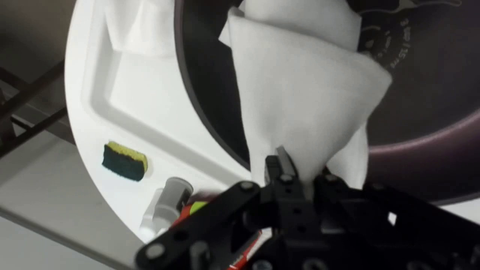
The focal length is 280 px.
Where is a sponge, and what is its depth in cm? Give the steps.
Pixel: (124, 161)
Edges: (103, 152), (146, 171)
Size in the image = sqrt((146 - 103)^2 + (171 - 152)^2) = 47 px
Physical size: about 6.8 cm
Distance = focal length * physical size / size in the image = 280 * 6.8 / 47 = 40.5 cm
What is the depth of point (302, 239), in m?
0.08
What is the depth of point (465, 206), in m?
0.32
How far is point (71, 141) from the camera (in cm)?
151.3
